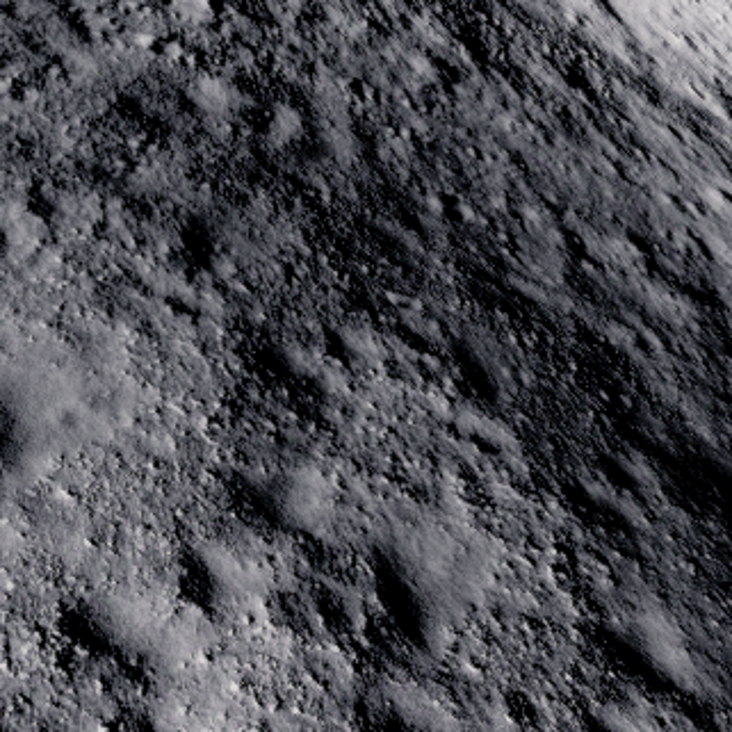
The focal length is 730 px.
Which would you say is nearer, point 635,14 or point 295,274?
point 295,274

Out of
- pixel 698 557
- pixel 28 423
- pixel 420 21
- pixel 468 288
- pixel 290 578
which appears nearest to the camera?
pixel 290 578

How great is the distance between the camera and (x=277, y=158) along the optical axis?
13.0 metres

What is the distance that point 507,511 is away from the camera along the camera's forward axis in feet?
27.1

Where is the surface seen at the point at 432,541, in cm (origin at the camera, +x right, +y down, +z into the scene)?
(71, 191, 760)

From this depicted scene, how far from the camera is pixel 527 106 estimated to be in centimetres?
1954

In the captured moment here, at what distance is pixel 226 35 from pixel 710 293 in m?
11.0

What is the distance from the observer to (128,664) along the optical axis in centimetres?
567

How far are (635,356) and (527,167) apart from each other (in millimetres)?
6084

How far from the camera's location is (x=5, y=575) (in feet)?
19.6

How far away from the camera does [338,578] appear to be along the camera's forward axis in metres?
6.91

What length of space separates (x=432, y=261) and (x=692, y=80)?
18.3 metres

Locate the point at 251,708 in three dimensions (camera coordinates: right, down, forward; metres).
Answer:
(-0.94, 2.81, 5.62)

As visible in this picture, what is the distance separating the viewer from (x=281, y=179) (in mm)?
12563

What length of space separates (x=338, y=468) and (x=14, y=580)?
3.43 meters

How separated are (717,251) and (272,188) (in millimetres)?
10977

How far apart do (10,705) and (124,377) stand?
379 centimetres

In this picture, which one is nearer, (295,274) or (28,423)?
(28,423)

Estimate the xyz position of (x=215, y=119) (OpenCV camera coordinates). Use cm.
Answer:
(-247, -394, 1322)

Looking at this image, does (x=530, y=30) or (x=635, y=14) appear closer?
(x=530, y=30)

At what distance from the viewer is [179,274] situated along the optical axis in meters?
9.81

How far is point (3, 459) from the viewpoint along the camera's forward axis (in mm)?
6875

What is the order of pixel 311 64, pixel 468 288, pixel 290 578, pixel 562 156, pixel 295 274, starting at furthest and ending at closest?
1. pixel 562 156
2. pixel 311 64
3. pixel 468 288
4. pixel 295 274
5. pixel 290 578
